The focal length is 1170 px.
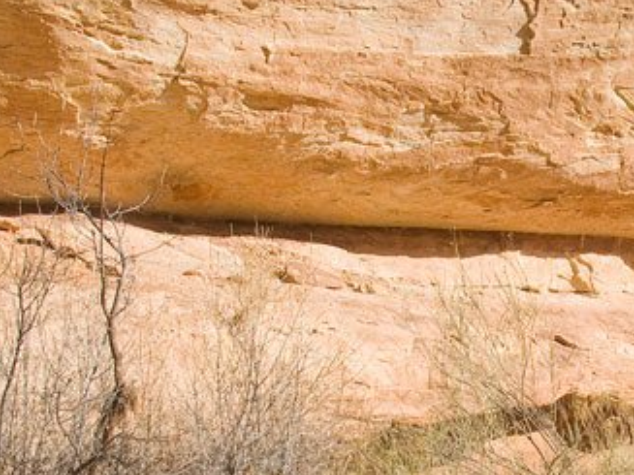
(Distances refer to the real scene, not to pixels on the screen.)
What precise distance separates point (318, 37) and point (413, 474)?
4.33m

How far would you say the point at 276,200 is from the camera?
9.40m

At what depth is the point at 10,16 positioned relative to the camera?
790 centimetres

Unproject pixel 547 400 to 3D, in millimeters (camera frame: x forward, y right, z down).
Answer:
(7099, 1415, 1002)

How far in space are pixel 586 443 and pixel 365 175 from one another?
3738 mm

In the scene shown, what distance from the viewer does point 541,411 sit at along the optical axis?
578 cm

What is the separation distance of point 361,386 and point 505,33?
310cm

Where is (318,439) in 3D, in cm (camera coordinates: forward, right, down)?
(538, 1, 92)

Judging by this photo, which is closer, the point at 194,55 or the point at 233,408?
the point at 233,408

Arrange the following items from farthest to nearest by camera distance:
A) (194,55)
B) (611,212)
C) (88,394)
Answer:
(611,212) > (194,55) > (88,394)

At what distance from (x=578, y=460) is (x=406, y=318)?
3.67m

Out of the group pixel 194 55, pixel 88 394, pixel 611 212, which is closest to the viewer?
pixel 88 394

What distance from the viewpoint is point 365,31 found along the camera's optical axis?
856 centimetres

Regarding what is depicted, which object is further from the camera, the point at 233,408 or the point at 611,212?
the point at 611,212

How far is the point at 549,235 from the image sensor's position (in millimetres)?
10225

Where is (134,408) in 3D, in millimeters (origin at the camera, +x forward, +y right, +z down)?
(5067, -748, 718)

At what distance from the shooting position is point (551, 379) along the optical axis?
6873 millimetres

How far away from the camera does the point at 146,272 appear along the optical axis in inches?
336

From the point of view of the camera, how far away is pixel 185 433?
5.13 metres

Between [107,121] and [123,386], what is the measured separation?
12.2ft

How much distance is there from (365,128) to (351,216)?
1.03 m

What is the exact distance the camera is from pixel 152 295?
26.6 ft
